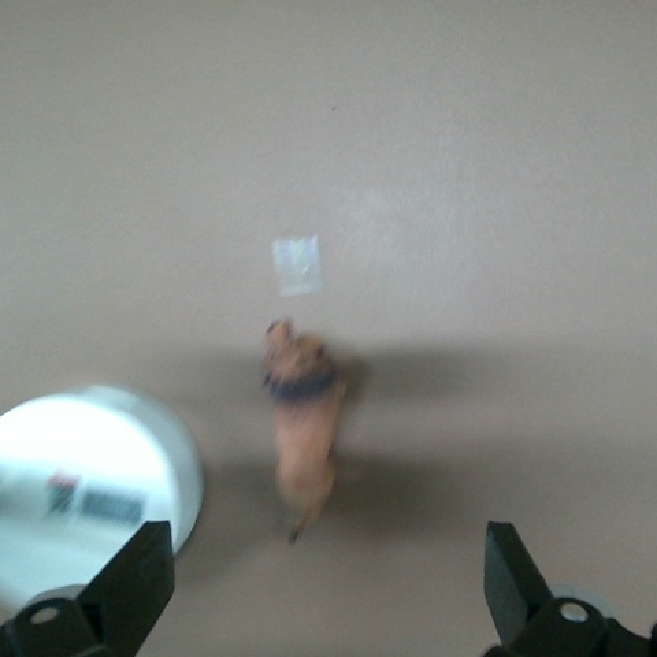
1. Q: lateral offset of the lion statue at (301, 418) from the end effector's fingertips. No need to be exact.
18mm left
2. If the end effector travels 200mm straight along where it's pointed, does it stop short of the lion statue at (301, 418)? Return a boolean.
false
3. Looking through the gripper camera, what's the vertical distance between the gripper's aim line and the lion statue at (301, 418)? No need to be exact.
17mm up
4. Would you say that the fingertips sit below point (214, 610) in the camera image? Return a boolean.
false
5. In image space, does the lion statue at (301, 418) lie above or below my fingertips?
above
